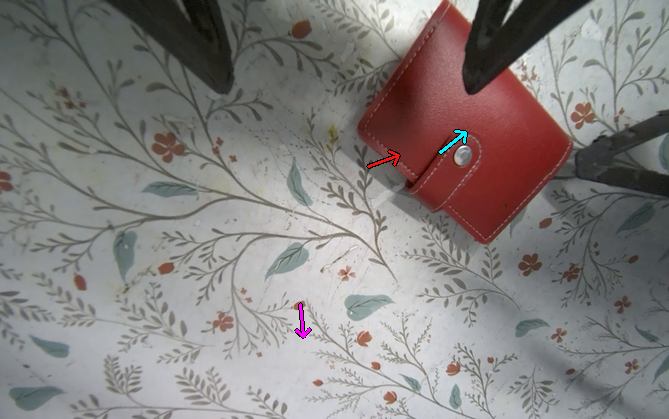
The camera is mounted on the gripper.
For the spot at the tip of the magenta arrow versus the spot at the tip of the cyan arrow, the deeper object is the spot at the tip of the magenta arrow.
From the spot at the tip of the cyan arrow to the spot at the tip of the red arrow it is 3.6cm.
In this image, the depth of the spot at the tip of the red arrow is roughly 12.5cm.
